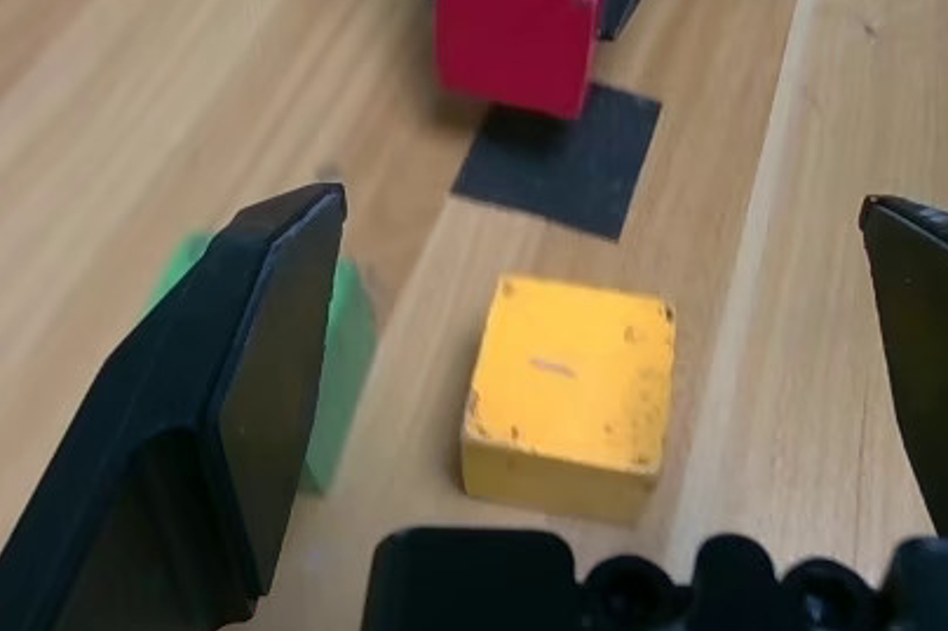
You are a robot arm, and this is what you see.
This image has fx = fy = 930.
Tell me how wide the yellow block is. Give it in millimetres. Roughly is fine. 40
Camera-to-yellow block range, in millimetres? Roughly is fine. 184
